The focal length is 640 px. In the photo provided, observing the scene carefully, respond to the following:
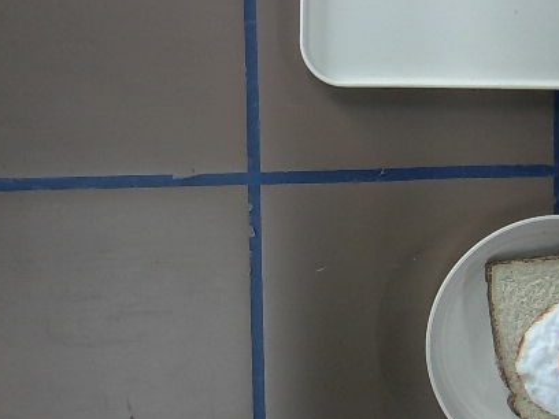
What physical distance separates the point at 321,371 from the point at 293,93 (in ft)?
0.73

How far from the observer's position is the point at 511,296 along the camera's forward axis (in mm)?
480

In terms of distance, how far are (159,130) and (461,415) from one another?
322mm

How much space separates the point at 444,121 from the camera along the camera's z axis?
50.1 centimetres

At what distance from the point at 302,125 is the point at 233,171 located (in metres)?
0.07

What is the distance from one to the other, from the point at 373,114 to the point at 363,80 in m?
0.03

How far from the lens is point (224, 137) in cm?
50.2

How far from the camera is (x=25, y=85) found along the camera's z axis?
0.50m

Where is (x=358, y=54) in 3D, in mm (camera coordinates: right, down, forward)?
(61, -120, 498)

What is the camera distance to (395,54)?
498mm

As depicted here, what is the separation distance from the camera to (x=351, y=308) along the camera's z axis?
1.651 feet

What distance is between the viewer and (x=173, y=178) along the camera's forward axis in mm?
503

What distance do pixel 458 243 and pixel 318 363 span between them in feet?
0.48

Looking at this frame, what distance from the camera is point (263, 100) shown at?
1.646 ft

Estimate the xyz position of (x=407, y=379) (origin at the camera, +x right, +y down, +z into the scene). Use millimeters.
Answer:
(103, 137, 503)

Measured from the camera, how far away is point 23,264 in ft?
1.65

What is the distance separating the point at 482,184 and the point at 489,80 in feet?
0.26

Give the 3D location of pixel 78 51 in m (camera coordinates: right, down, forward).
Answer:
(-0.157, -0.123, 0.502)
